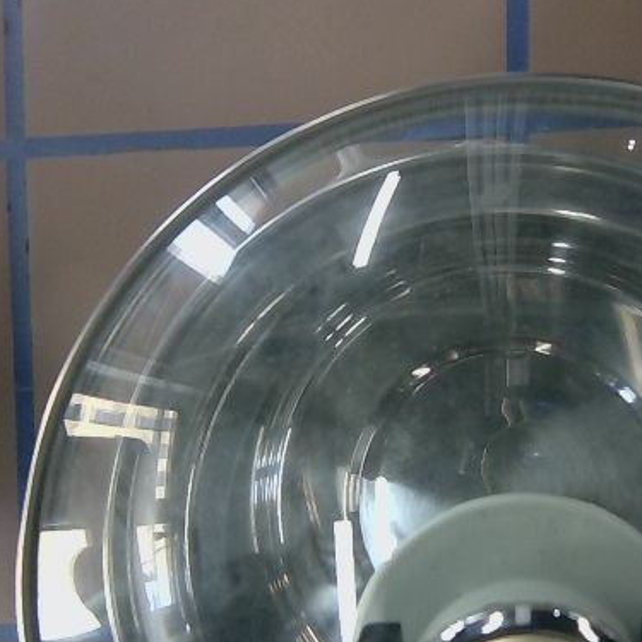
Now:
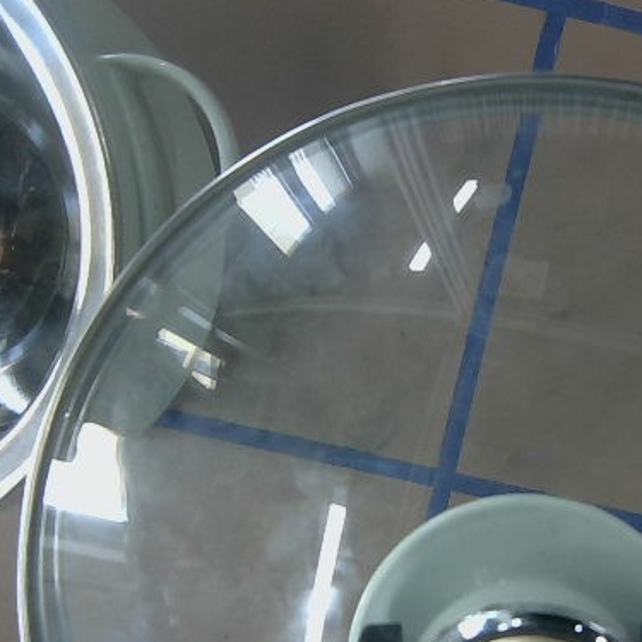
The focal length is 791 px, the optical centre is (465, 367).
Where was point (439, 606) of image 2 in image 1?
moved
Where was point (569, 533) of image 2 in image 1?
moved
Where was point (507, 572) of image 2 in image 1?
moved
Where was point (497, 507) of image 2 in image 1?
moved
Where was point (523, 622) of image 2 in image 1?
moved
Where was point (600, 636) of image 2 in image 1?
moved
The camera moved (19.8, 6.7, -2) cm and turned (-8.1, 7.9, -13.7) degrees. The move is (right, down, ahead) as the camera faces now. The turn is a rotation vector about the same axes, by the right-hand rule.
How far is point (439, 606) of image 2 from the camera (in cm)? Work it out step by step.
Match in image 1: it moved, so can't triangulate
Depth by eye ≈ 14.9 cm
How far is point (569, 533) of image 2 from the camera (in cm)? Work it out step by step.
Match in image 1: it moved, so can't triangulate
Depth by eye ≈ 15.4 cm
